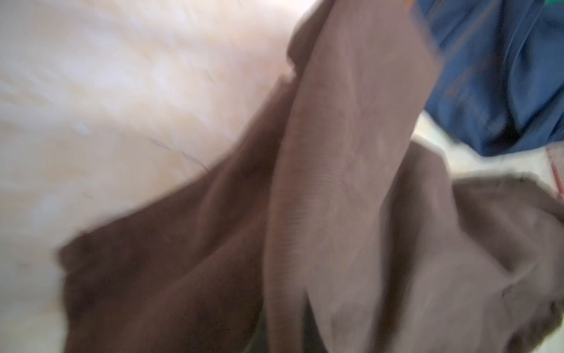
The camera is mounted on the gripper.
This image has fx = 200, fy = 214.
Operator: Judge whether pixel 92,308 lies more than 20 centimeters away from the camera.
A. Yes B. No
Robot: B
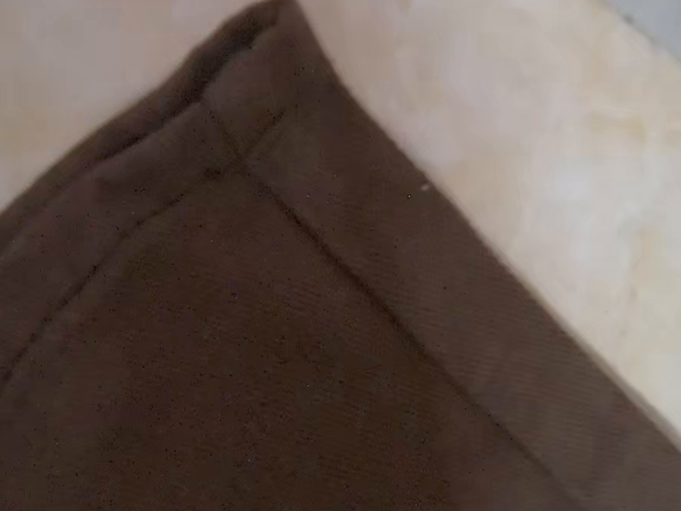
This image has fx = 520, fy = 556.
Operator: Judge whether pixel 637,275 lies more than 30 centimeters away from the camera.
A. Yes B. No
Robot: B
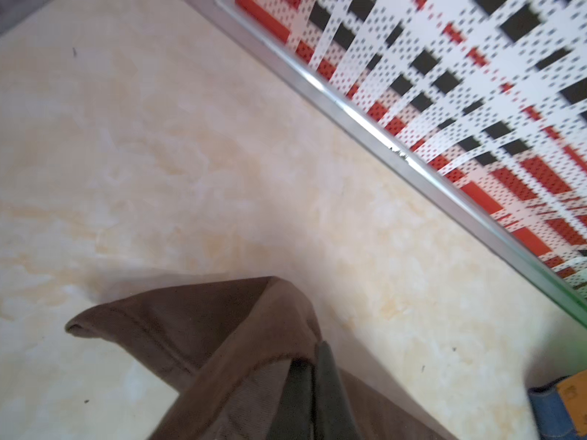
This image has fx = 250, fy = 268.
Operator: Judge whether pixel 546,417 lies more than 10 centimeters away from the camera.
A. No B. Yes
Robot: B
